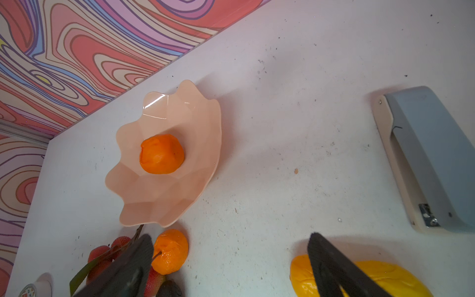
What is the current distance between the fingertips and the fruit bowl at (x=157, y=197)?
(A) 0.12m (B) 0.26m
Answer:
(B)
How should the TCP move, along its own three axes, to reach the grey stapler?
(A) right: 0.19m, up: 0.04m, forward: 0.11m (B) left: 0.19m, down: 0.04m, forward: 0.11m (C) left: 0.19m, up: 0.04m, forward: 0.11m (D) right: 0.19m, down: 0.04m, forward: 0.11m
Answer:
(A)
Estimate the distance from the camera to the small orange at (x=162, y=155).
(A) 0.41m (B) 0.29m
Answer:
(B)
Relative to my fingertips, how far to the side is the small orange at (x=162, y=155)?
(A) right: 0.11m (B) left: 0.11m
Answer:
(B)
